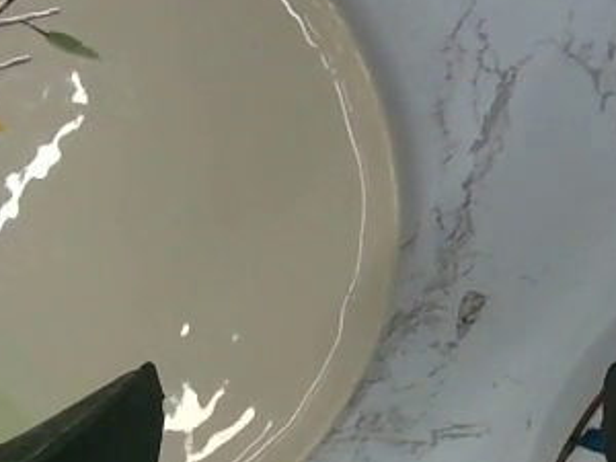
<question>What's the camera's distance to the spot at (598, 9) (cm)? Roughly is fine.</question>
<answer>23 centimeters</answer>
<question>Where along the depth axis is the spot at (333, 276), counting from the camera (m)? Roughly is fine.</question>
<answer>0.24 meters</answer>
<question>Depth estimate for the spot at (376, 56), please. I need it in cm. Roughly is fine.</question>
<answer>24 centimeters</answer>
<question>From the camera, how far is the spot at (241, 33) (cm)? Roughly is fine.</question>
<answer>24 centimeters</answer>
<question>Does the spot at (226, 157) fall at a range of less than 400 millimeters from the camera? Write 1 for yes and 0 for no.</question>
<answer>1</answer>
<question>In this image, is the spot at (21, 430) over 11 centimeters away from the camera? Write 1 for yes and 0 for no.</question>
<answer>1</answer>
